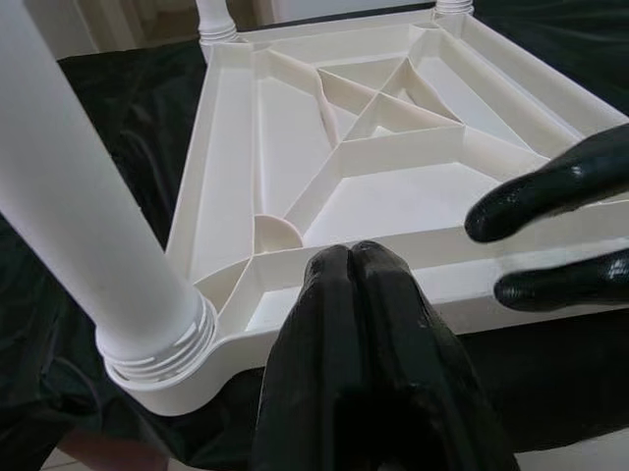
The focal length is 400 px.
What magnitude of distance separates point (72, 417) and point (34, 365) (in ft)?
0.152

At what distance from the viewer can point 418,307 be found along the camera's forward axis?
0.219 feet

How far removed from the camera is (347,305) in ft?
0.222

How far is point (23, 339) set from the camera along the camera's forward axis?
25.1cm

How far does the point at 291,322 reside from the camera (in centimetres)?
7.1

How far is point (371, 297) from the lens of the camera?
69mm

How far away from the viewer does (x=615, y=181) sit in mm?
114

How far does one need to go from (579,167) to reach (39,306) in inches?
12.29

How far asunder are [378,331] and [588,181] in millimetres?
91

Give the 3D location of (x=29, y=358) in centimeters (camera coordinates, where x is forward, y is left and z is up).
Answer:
(24.0, 17.4, -7.5)

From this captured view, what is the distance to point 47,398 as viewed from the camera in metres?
0.221

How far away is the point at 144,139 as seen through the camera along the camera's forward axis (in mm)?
427

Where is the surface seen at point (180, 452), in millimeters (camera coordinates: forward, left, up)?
(198, 69, -108)

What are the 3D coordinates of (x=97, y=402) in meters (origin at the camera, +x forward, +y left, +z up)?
(0.217, 0.120, -0.092)

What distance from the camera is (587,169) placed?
116 mm
